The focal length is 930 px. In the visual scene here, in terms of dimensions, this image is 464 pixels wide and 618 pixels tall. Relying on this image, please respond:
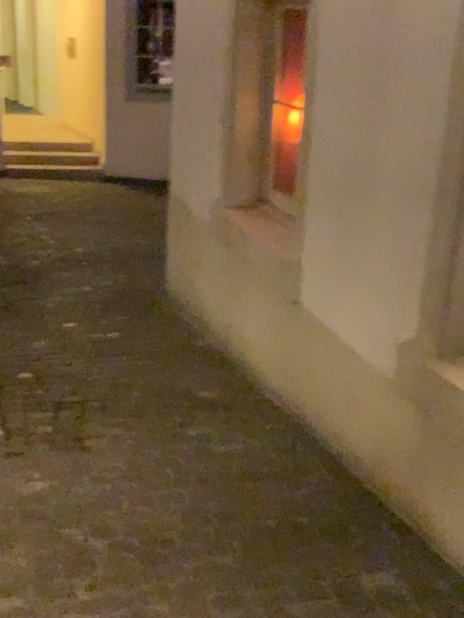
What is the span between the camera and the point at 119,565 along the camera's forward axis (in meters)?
2.65

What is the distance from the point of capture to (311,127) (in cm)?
370

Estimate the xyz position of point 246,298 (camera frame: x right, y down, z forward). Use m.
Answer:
(0.07, -0.05, 4.52)

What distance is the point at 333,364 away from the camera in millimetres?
3523

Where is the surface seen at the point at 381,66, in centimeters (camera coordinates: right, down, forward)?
(49, -78, 308)

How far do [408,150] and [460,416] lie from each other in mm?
871

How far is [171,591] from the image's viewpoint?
2.49m

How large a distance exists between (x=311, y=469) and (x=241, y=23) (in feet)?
8.07

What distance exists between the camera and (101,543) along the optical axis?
2783mm

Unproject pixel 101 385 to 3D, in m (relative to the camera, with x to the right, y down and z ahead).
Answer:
(-0.61, 0.36, 4.35)

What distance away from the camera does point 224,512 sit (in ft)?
9.80

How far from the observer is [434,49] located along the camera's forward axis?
2.72 metres

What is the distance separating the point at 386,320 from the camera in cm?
309

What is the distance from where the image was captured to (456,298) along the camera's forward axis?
2.72m
